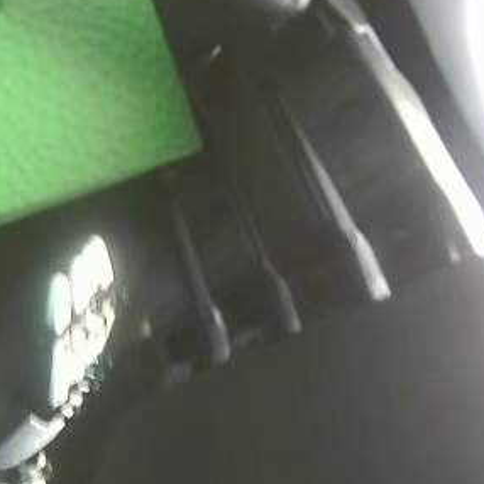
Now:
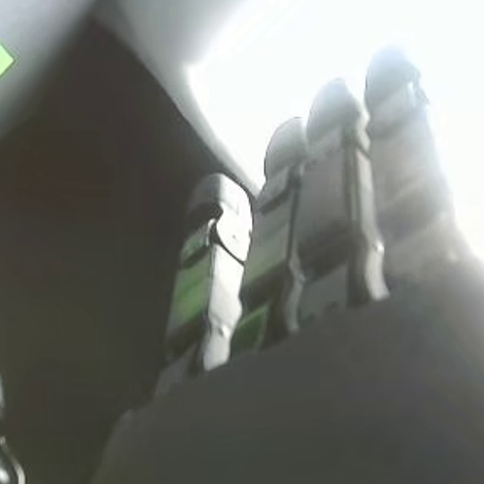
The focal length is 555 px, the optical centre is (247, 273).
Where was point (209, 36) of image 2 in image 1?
out of view
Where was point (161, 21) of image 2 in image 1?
out of view
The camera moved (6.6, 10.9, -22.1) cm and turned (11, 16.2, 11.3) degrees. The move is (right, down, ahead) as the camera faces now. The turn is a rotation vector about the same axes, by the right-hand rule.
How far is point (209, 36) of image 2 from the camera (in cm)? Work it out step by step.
Same point in image 1: out of view, so can't triangulate
Depth ~ 58.6 cm
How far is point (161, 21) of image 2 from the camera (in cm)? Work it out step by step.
Same point in image 1: out of view, so can't triangulate
Depth ~ 60.7 cm
